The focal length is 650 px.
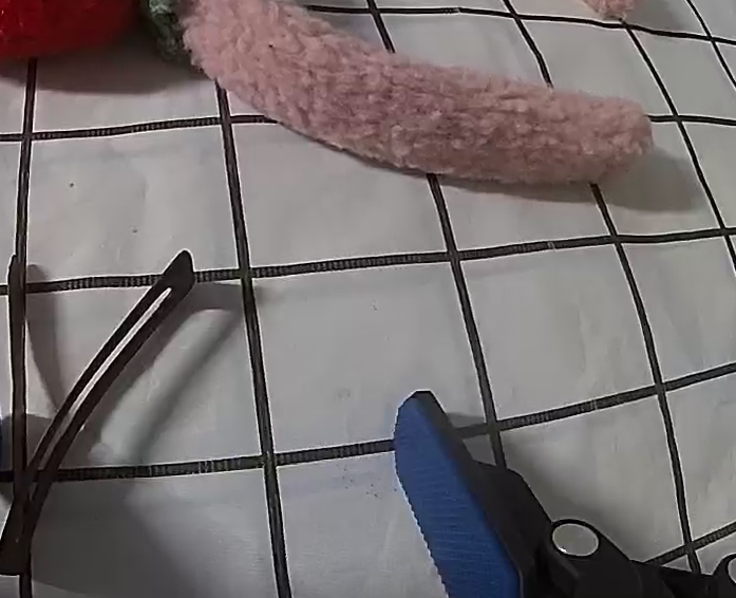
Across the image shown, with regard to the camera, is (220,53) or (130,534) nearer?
(130,534)

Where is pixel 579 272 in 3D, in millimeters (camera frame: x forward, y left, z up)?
(150, -51, 6)

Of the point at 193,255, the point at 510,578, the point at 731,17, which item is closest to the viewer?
the point at 510,578

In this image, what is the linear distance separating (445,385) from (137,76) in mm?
100

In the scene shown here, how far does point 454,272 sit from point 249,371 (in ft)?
0.16

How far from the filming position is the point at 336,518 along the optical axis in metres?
0.12

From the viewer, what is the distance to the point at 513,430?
13.1cm

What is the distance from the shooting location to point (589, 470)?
0.13 m

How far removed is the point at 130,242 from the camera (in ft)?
0.41

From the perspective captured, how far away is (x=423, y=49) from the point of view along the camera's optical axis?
0.17 m

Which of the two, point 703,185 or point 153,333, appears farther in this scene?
point 703,185

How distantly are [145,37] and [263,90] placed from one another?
1.62 inches

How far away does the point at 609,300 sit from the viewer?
15.0cm

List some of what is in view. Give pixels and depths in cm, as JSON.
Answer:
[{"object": "hair clip", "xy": [92, 387], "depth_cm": 11.3}]

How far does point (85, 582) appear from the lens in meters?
0.10

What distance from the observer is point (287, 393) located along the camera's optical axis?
0.12 meters

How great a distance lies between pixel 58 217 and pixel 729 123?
0.21 m

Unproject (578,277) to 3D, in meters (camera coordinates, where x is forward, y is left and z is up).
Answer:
(0.150, -0.051, 0.004)
